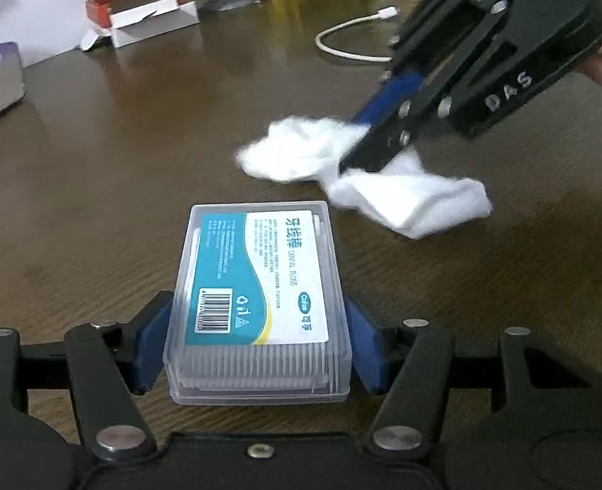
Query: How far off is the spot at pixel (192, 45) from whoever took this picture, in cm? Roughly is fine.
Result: 48
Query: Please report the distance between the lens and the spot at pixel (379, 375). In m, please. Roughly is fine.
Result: 0.11
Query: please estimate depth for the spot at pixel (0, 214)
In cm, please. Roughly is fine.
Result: 26
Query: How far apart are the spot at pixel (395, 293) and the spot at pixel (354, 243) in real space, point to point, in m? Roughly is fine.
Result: 0.03
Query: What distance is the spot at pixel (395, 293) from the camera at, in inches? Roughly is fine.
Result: 7
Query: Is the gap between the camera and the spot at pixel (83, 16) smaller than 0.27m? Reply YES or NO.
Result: NO
